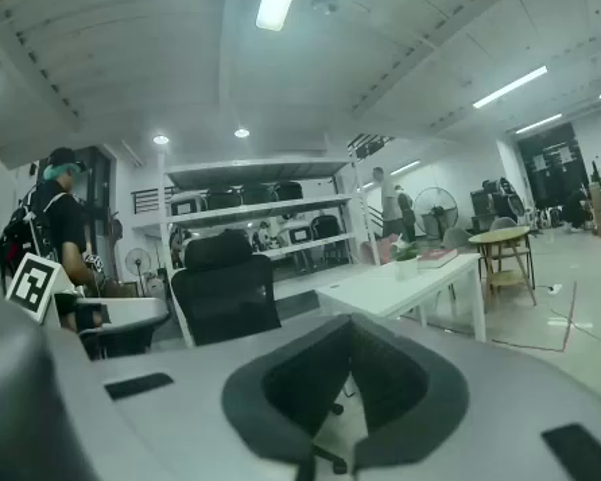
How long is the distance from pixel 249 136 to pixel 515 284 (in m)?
3.936

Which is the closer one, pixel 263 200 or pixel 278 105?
pixel 263 200

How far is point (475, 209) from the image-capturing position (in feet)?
11.607

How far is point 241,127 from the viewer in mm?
2562

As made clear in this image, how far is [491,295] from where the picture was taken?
1.560 metres

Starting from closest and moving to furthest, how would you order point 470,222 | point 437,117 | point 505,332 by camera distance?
1. point 505,332
2. point 437,117
3. point 470,222

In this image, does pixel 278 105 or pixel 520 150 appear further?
pixel 520 150

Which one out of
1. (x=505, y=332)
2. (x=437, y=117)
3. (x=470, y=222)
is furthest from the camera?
(x=470, y=222)

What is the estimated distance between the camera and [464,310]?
1.601 m

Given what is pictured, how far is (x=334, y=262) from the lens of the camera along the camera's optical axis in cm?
511.8

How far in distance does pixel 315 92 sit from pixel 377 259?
88.58 inches

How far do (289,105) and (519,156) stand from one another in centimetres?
607.6

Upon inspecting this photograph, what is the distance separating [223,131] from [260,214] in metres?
1.432

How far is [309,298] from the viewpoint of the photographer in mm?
2653

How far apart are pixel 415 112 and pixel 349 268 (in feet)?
9.808

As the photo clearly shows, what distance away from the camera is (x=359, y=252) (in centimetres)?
253.7

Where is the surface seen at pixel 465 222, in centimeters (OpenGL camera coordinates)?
(390.4, 34.4, -382.7)

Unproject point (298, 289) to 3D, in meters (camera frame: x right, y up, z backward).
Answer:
(-0.026, -0.461, -1.956)

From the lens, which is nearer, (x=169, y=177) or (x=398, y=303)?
(x=398, y=303)

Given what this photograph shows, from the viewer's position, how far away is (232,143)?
2753 mm

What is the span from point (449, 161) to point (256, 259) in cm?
510.2

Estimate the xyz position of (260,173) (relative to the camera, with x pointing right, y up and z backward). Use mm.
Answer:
(-441, 708, -2135)

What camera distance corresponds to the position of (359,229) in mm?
2562
